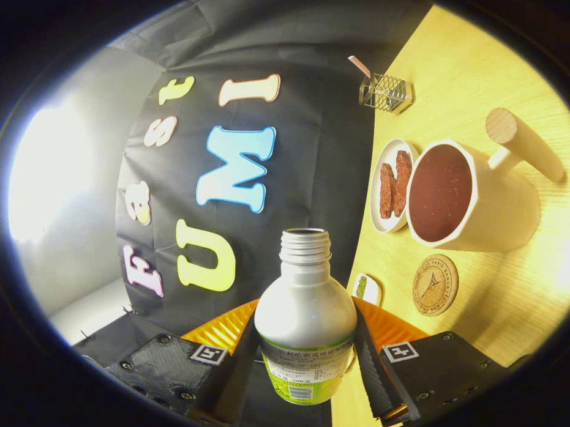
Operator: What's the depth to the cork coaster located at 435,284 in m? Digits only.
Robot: 0.172
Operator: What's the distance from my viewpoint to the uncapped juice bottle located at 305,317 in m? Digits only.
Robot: 0.090
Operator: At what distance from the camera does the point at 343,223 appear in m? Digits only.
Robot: 0.637
